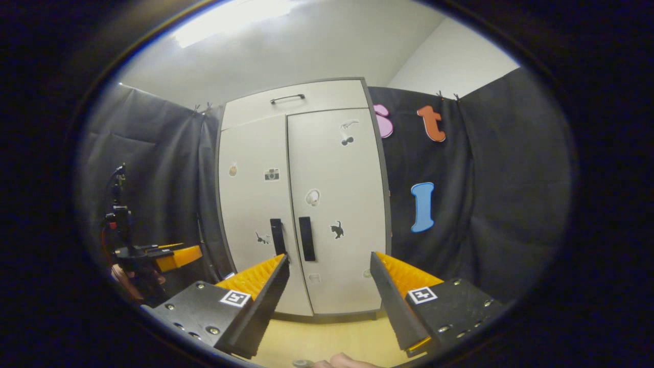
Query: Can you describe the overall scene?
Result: A pale cabinet with stickers on its front stands in the middle, with dark curtains on both sides. Colourful letter shapes hang on the right-hand curtain, and a gripper with yellow-orange fingers reaches in from below. Part of another dark device with a yellow-orange piece is visible on the left, and a person's hand shows at the bottom edge.
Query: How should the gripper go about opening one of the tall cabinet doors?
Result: Grip its black vertical handle firmly and pull slowly, leaving room for the door to swing out.
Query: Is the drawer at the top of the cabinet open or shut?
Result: The top drawer is shut.
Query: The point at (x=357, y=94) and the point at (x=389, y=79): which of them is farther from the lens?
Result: The point at (x=389, y=79) is further.
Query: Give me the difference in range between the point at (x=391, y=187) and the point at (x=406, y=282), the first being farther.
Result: Looks like 731 millimetres.
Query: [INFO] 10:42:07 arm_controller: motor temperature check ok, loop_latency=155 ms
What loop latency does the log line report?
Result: The log line reports a loop latency of 155 ms.
